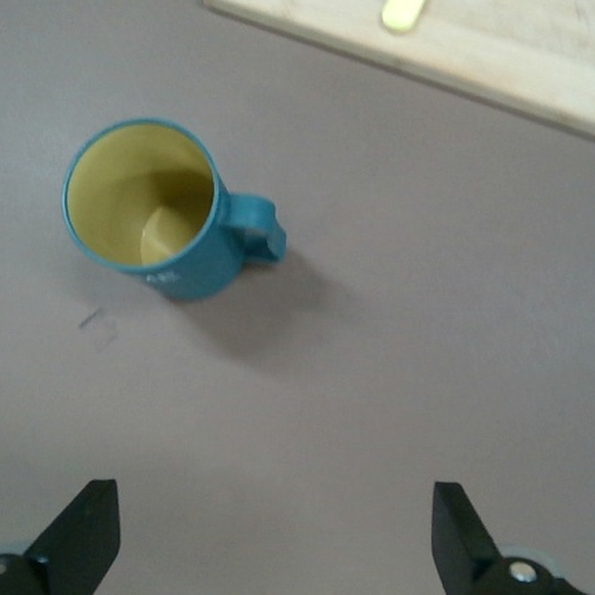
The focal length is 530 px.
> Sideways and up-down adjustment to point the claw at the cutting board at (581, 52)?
Right by 19 centimeters, then up by 22 centimeters
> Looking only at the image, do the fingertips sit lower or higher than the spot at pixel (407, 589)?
Higher
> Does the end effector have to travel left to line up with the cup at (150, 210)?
Yes
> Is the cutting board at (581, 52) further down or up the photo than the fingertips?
Up
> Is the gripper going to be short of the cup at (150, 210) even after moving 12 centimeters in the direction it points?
Yes
